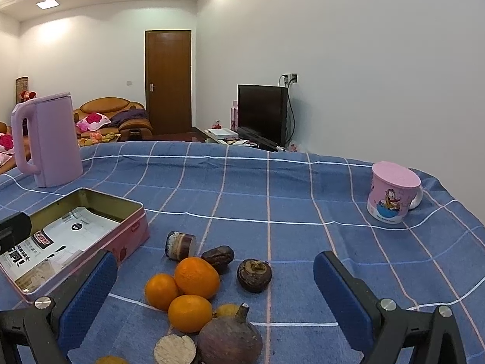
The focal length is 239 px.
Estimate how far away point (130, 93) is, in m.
3.934
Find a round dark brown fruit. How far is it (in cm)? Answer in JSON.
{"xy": [253, 275], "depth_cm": 23.1}
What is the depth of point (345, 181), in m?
0.433
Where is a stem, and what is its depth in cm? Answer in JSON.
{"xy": [242, 313], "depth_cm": 15.1}
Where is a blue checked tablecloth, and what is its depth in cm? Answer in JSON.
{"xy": [289, 195], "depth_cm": 43.4}
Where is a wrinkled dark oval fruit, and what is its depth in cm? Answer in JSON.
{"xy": [219, 257], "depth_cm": 24.7}
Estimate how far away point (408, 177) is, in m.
0.322
